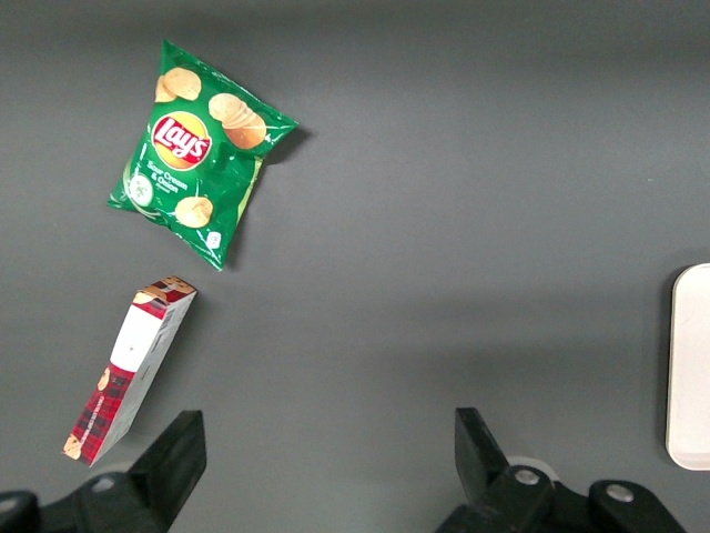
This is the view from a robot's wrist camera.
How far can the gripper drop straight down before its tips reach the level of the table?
38.9 cm.
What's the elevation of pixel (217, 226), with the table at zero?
4.3 cm.
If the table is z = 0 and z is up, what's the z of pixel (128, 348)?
9.2 cm.
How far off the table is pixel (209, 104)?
6.5 cm.
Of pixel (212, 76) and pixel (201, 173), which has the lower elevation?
Pixel (212, 76).
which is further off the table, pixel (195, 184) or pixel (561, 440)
Pixel (195, 184).
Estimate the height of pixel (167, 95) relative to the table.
6.7 cm.
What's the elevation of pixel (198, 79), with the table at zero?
5.6 cm.
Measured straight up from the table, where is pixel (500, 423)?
0.0 cm.
